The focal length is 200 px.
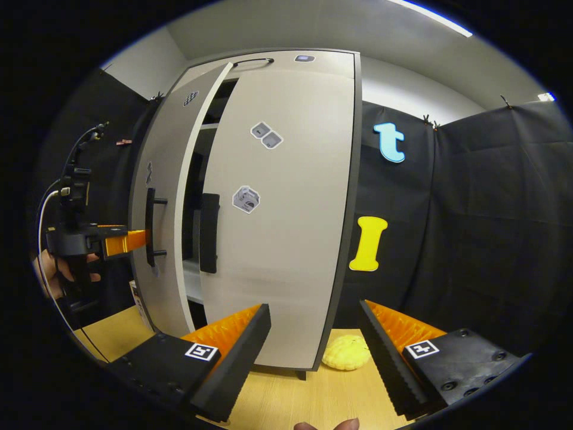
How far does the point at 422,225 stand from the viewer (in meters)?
0.858

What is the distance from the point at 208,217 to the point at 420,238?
1.045 metres

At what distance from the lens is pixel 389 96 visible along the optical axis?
0.987 m

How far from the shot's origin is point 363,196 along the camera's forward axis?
894 mm

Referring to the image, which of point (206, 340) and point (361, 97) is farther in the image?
point (361, 97)

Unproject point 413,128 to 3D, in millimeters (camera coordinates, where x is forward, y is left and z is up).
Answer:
(883, -772, 629)

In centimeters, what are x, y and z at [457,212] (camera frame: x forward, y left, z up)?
(65.3, -82.4, 2.2)

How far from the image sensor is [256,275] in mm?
309

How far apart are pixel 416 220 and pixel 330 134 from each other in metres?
0.866

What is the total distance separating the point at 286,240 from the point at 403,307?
1035 millimetres

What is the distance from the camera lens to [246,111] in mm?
307

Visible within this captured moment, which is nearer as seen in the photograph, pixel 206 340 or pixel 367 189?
pixel 206 340

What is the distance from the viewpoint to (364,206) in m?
0.894

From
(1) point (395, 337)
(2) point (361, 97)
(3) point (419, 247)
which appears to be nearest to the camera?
(1) point (395, 337)

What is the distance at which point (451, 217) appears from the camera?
0.689 m

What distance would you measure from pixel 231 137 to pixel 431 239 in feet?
3.427

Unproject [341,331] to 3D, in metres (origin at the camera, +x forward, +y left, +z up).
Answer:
(0.670, -0.226, -0.582)

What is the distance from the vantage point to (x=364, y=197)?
0.894 m

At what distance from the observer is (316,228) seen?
305mm

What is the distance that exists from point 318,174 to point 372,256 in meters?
0.773

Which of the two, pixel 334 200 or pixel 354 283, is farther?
pixel 354 283

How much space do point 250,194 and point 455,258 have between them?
93.5cm

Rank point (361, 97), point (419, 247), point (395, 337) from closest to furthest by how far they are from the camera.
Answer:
point (395, 337) → point (361, 97) → point (419, 247)
